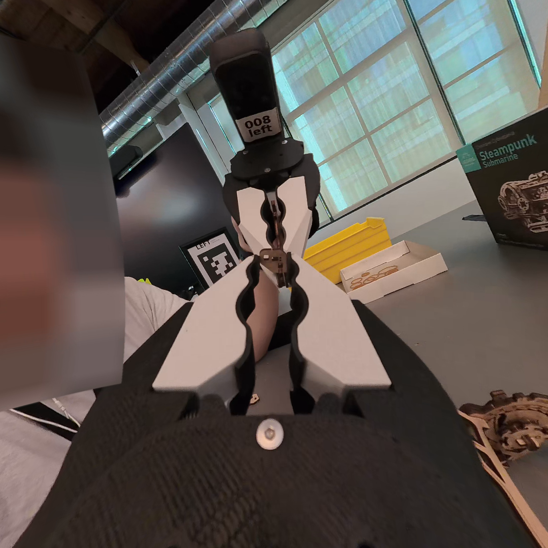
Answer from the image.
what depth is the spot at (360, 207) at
about 2794 mm
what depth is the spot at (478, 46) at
about 2278 mm
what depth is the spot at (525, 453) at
about 137 mm
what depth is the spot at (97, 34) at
about 1847 mm
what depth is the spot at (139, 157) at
about 1604 mm
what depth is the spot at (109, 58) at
about 2433 mm
